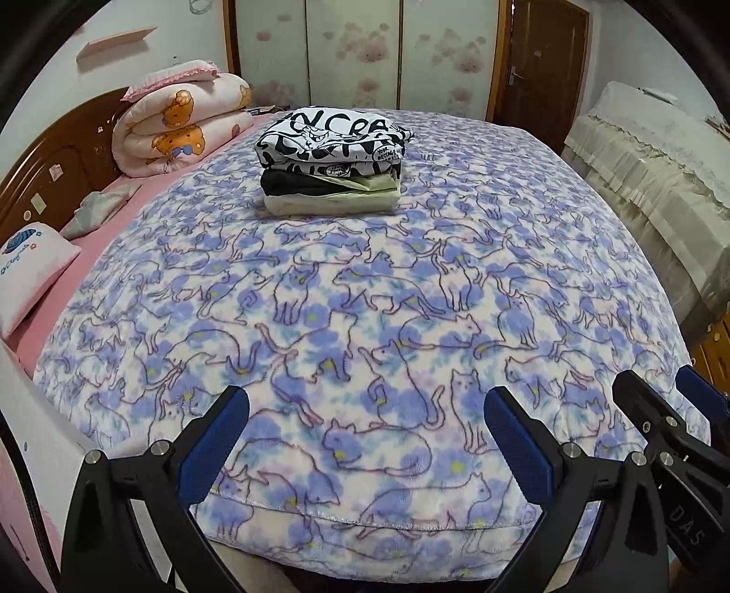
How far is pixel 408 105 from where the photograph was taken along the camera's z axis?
66.44 inches

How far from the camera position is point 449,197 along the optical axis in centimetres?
59.6

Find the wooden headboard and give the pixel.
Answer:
(50, 174)

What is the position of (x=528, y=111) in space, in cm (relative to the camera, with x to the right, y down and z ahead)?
(152.8, -185.0, 178.9)

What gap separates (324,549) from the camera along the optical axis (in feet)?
0.680

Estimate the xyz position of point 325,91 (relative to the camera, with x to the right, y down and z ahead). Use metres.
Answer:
(-0.296, -1.698, 1.685)

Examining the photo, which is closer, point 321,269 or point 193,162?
point 321,269

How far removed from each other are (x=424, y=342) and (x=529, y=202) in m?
0.544

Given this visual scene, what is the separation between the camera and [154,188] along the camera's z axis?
2.487 ft

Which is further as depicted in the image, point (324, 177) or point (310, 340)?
point (324, 177)

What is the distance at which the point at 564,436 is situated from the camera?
0.258 metres

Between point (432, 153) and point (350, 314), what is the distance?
705mm

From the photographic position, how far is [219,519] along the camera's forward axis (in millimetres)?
217

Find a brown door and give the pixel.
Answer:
(543, 69)

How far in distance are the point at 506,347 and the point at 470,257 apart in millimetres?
183

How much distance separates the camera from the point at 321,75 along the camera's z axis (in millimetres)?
1580

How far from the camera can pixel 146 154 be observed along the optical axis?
800 millimetres

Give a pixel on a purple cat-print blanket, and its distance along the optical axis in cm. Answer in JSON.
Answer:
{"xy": [365, 319], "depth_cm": 38.4}

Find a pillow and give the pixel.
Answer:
(32, 269)

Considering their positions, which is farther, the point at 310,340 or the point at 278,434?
the point at 310,340

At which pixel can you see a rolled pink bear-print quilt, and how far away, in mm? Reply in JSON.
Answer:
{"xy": [183, 128], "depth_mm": 809}

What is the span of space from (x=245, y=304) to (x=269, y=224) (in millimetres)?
219
